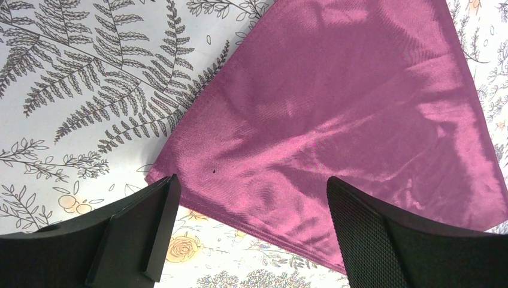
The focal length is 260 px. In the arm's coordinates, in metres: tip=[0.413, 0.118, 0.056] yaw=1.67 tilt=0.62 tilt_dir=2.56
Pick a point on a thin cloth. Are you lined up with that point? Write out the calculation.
Thin cloth: at (339, 98)
Spot straight below the gripper: (229, 152)
Offset right in the image ≈ 0.092 m
Offset up in the image ≈ 0.031 m
Image right, in the arm's axes = (cos(yaw), sin(yaw)) = (cos(1.67), sin(1.67)) = (-0.099, 0.995)
Image up, in the arm's axes = (-sin(yaw), cos(yaw)) = (-0.995, -0.099)
Move = offset right × image right + offset up × image up = 0.092 × (-0.099, 0.995) + 0.031 × (-0.995, -0.099) = (-0.040, 0.088) m
Target = tip + move = (0.413, 0.118) + (-0.040, 0.088) = (0.373, 0.206) m
Length of the move = √((-0.040)² + 0.088²) = 0.097 m
Lined up (within 0.02 m)? 0.097 ≥ 0.02, so no
